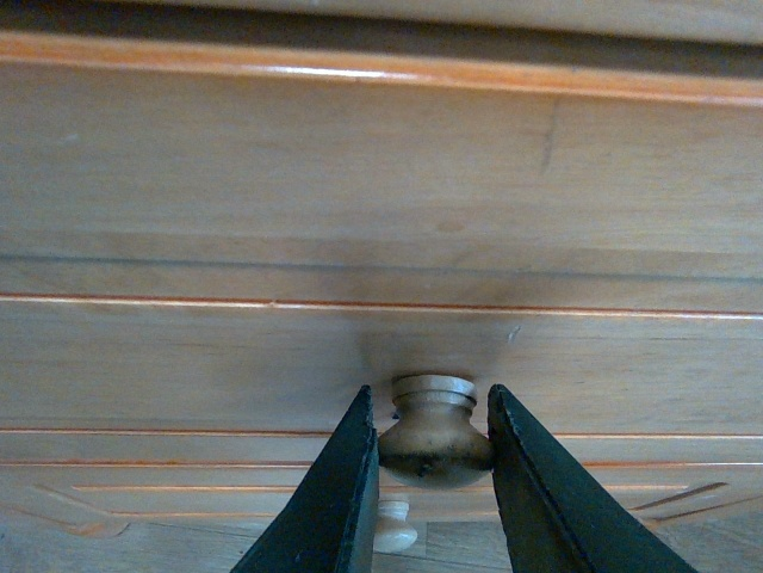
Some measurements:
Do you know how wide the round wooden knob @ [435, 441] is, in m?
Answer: My estimate is 0.017 metres.
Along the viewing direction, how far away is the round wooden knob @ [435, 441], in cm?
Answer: Somewhere near 8.7 centimetres.
